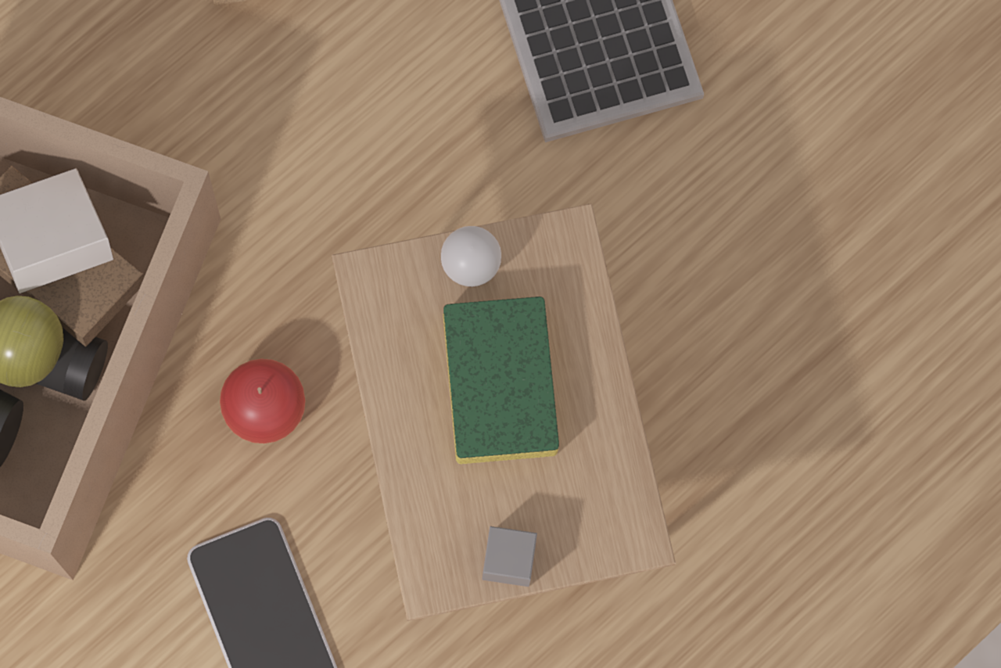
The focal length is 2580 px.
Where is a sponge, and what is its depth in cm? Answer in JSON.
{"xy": [500, 380], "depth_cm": 179.6}
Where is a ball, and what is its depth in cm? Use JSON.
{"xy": [471, 256], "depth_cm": 180.1}
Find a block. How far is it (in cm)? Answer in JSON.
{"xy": [509, 556], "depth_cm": 175.9}
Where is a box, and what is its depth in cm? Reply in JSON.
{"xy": [51, 231], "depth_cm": 188.0}
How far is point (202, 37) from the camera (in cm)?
203.1
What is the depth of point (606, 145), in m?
2.018
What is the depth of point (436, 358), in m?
1.826
